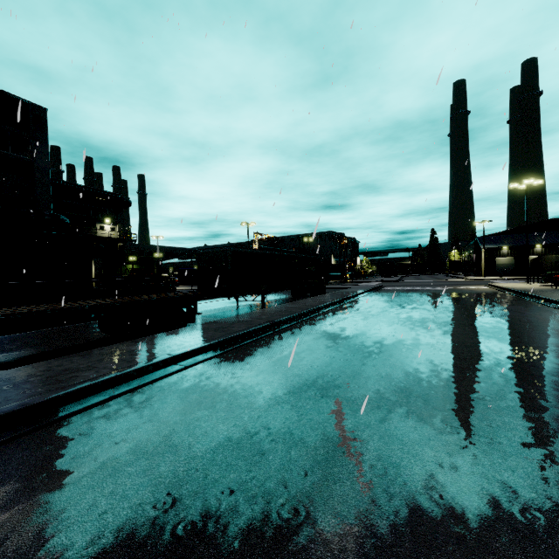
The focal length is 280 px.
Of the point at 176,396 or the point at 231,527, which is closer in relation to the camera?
the point at 231,527

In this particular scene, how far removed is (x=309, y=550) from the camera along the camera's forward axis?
7.22 feet

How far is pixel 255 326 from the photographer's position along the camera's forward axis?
10.4 meters

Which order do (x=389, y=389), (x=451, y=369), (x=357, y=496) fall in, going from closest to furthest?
1. (x=357, y=496)
2. (x=389, y=389)
3. (x=451, y=369)

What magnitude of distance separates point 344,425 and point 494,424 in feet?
6.78

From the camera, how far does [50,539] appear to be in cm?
238

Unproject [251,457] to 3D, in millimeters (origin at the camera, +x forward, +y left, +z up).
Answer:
(3359, 331, -2136)

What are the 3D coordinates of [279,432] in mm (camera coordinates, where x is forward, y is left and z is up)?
(3857, 6, -2116)

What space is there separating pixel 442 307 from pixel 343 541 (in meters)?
16.1

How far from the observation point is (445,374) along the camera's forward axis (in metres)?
5.77

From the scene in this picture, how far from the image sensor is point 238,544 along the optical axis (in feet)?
7.46

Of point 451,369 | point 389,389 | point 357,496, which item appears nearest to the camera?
point 357,496

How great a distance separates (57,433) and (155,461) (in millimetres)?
1862

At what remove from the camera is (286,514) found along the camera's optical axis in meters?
2.55

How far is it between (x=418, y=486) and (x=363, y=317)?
10.7 m

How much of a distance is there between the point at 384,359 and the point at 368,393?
6.99ft

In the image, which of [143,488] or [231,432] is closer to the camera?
[143,488]

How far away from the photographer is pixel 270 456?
3363 mm

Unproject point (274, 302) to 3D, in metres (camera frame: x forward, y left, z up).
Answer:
(23.80, 0.41, -1.97)

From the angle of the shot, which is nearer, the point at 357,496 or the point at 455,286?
the point at 357,496

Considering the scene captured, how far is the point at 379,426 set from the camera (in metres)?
3.92

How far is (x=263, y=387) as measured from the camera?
544cm

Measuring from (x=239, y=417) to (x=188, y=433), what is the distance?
0.77 meters
